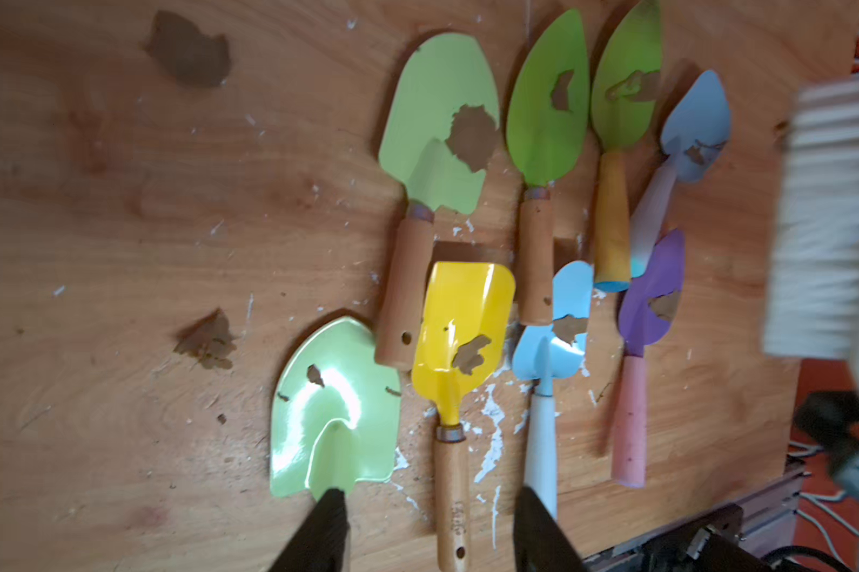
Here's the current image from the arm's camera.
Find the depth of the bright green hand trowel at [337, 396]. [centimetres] 21.4 centimetres
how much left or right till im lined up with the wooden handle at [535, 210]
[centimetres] 7.5 centimetres right
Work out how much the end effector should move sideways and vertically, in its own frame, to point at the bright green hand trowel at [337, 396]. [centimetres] 5.1 centimetres left, then 5.5 centimetres down
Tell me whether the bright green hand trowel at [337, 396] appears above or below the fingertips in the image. above
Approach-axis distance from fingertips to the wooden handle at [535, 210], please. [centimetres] 18.4 centimetres
